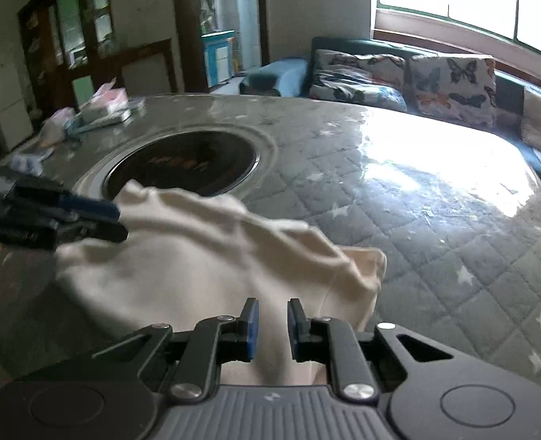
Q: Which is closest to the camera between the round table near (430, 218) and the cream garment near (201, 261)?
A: The cream garment is closest.
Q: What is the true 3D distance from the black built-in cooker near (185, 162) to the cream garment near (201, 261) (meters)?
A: Roughly 0.261 m.
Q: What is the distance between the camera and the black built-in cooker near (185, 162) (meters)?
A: I'd say 0.417 m.
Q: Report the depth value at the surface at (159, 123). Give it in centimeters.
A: Around 56.3 cm.
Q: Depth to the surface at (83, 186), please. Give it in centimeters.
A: I'd estimate 38.8 cm.
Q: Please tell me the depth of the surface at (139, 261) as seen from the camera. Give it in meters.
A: 0.223 m, roughly.
